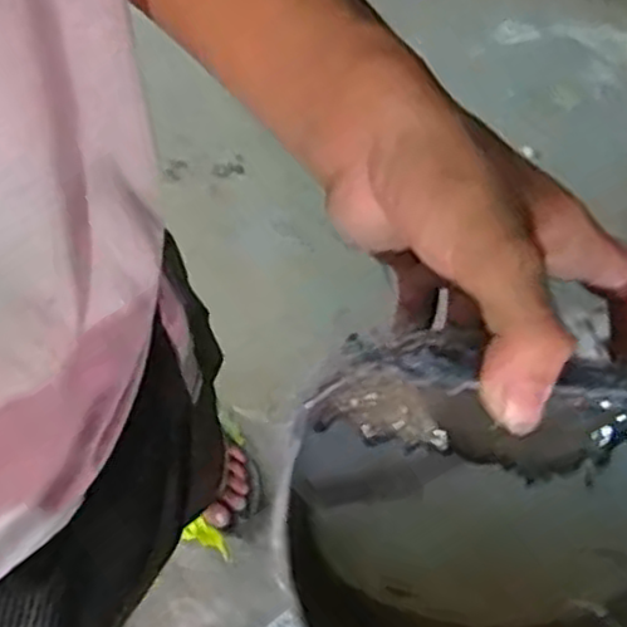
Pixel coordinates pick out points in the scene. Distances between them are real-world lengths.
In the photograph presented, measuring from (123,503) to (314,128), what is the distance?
0.226 metres

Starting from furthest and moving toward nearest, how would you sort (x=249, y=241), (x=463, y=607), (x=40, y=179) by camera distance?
1. (x=249, y=241)
2. (x=463, y=607)
3. (x=40, y=179)

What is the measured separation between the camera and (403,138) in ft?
0.999

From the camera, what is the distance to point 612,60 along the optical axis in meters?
1.755

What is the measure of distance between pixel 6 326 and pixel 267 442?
103.1 centimetres

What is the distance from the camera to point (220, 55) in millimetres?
344

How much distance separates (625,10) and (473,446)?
1627mm

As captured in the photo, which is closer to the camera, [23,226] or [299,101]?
[23,226]

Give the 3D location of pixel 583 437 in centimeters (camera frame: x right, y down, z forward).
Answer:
(10.6, 5.0, 35.6)

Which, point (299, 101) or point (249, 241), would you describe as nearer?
point (299, 101)

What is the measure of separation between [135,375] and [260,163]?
3.688ft

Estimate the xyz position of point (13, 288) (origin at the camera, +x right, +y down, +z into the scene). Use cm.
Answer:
(-11.5, -1.0, 31.3)

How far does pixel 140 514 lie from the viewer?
1.442 feet

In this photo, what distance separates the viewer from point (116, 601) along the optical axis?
0.418 meters

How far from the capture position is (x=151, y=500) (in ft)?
1.460

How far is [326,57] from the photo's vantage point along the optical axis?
31.4 centimetres

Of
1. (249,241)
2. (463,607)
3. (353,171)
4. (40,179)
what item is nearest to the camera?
(40,179)

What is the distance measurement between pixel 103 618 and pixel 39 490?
76 mm

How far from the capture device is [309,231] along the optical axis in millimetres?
1483

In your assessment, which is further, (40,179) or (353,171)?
(353,171)

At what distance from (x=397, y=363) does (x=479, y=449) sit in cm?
8.6

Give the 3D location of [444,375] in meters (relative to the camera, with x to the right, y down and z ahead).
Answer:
(0.043, 0.021, 0.295)

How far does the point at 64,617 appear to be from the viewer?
0.406 m
